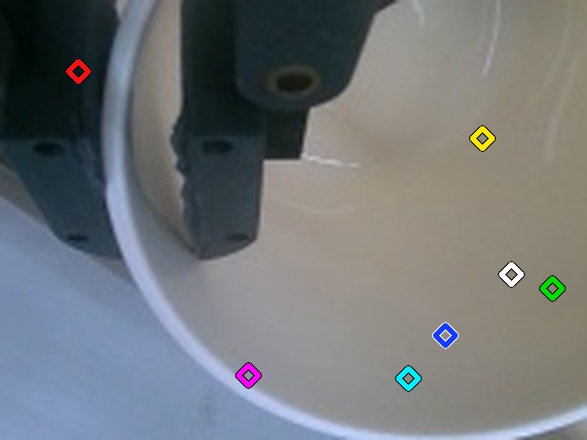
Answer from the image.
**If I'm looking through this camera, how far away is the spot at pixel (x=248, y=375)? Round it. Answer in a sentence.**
It's about 11 centimetres away.

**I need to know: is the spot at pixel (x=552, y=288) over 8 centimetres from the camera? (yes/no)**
yes

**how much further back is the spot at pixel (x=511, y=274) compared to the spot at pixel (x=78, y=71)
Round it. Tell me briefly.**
8 centimetres more distance.

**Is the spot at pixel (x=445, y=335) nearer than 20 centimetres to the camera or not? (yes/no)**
yes

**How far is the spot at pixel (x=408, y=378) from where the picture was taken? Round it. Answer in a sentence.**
Its depth is about 13 centimetres.

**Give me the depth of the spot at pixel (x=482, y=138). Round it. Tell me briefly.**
Estimated at 18 centimetres.

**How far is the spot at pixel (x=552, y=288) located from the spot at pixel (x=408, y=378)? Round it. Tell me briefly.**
Straight line: 3 centimetres.

